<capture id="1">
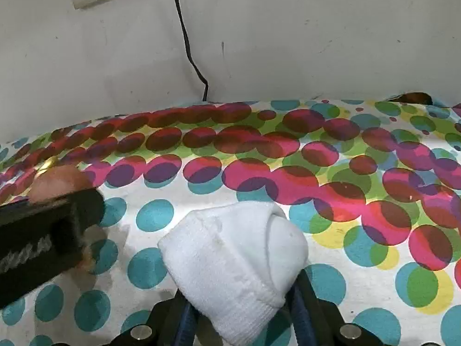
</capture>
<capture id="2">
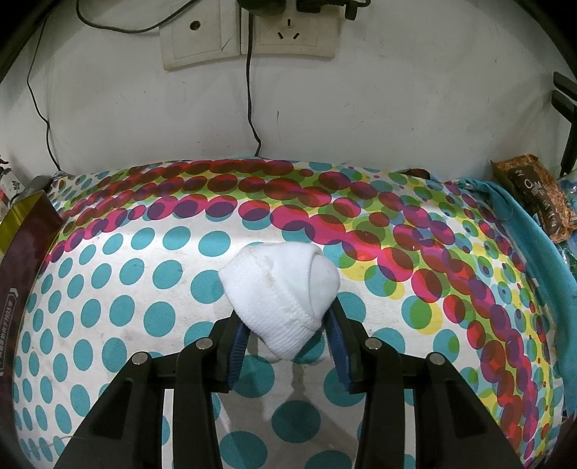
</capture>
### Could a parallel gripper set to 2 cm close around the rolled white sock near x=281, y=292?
No

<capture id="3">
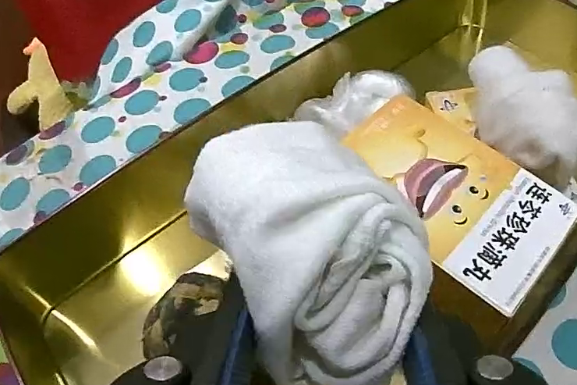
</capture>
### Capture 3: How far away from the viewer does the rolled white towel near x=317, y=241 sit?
It's 9 cm away.

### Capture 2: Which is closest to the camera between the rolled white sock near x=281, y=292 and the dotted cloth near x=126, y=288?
The rolled white sock is nearer the lens.

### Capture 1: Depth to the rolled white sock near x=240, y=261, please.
The camera is 9 cm from the rolled white sock near x=240, y=261.

